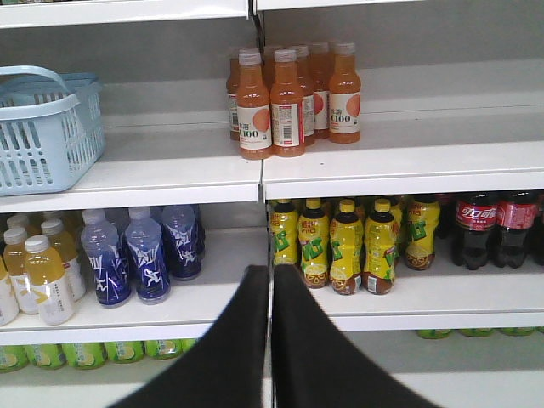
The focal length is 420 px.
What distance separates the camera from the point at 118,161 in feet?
2.805

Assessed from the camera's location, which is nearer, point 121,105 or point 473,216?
point 473,216

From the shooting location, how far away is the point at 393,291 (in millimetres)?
887

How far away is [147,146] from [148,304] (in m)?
0.343

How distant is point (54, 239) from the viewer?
2.778 feet

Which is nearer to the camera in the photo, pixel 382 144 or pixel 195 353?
pixel 195 353

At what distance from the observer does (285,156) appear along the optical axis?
0.824m

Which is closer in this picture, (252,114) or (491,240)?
(252,114)

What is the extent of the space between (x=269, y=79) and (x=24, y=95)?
49.4 cm

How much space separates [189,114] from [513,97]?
0.767m

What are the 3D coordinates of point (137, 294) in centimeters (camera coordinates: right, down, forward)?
(-29.3, 22.8, 93.3)

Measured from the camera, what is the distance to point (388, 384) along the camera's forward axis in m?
0.065

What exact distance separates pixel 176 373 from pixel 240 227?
1.103m

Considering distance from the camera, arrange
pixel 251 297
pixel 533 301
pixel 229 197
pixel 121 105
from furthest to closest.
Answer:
pixel 121 105 → pixel 533 301 → pixel 229 197 → pixel 251 297

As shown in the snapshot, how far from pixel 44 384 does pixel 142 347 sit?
24.2 centimetres

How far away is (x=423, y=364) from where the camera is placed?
102.7 cm

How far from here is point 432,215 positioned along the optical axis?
89.3cm

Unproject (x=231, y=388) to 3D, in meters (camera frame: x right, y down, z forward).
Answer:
(-0.006, 0.029, 0.062)

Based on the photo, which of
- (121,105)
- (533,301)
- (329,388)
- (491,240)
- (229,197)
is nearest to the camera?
(329,388)

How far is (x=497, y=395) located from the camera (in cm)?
94.0

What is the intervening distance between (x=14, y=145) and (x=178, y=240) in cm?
37.7

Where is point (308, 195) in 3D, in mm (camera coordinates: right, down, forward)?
(66, 6, 727)

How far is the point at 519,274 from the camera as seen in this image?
921 mm
